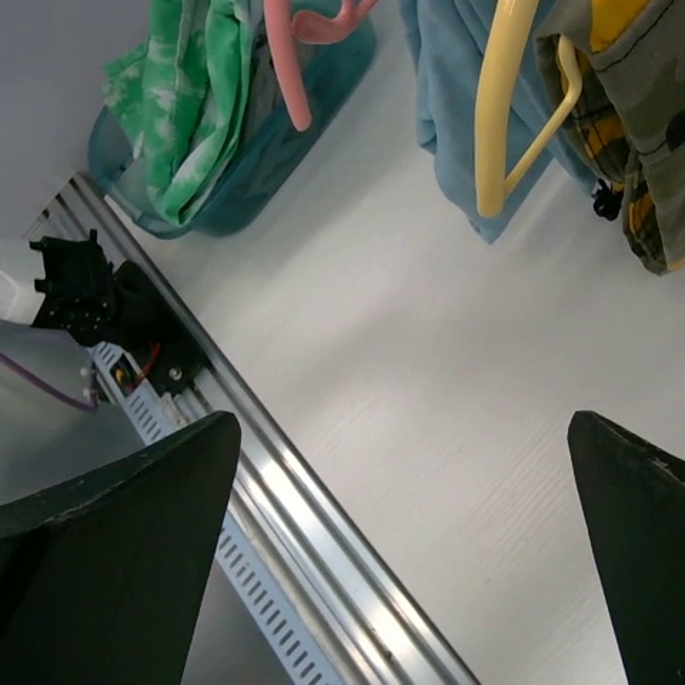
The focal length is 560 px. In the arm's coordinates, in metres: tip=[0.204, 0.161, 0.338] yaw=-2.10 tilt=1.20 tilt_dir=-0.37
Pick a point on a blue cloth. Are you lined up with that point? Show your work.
Blue cloth: pixel (447, 29)
Where the gripper would land, going straight down: (555, 485)
Error right in the image ≈ -0.003 m
Error up in the image ≈ 0.193 m
Image right, in the arm's axes = (cos(yaw), sin(yaw)) = (cos(-2.10), sin(-2.10)) = (-0.505, -0.863)
Image up, in the arm's axes = (-sin(yaw), cos(yaw)) = (0.863, -0.505)
Move = error right × image right + error up × image up = -0.003 × (-0.505, -0.863) + 0.193 × (0.863, -0.505) = (0.168, -0.095) m
Target = tip + move = (0.204, 0.161) + (0.168, -0.095) = (0.372, 0.066) m
Distance to move = √(0.168² + (-0.095)²) = 0.193 m
Lined up (within 0.02 m)? 0.193 ≥ 0.02, so no
